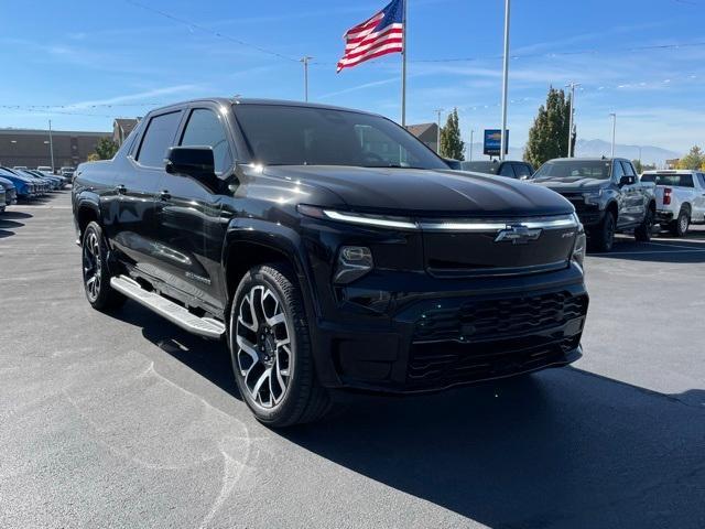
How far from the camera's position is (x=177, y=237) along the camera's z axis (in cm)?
447

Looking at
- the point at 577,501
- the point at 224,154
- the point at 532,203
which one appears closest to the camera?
the point at 577,501

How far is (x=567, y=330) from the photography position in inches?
137

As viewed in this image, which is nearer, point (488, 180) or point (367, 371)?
point (367, 371)

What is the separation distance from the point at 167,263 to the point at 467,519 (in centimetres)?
298

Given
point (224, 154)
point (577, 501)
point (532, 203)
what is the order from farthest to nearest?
point (224, 154), point (532, 203), point (577, 501)

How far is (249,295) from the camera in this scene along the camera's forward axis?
142 inches

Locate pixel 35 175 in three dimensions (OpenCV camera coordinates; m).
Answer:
(-19.95, -5.59, 39.81)

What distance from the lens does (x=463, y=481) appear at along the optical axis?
119 inches

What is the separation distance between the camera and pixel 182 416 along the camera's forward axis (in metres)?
3.74

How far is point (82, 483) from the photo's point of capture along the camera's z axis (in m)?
2.94

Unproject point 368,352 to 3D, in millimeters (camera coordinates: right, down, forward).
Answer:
(75, 413, 2982)

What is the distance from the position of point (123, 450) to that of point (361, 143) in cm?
261

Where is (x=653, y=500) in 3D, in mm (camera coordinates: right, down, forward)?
(1354, 1062, 2840)

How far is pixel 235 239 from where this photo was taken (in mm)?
3643

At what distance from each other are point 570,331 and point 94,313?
4.73 m

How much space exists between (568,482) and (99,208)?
4902 mm

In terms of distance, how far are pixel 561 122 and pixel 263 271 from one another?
5852cm

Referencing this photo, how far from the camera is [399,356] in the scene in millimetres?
2953

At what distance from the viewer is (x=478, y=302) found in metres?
3.05

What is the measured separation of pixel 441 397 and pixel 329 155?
70.1 inches

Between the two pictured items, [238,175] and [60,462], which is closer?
[60,462]

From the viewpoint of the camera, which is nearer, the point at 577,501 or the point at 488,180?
the point at 577,501
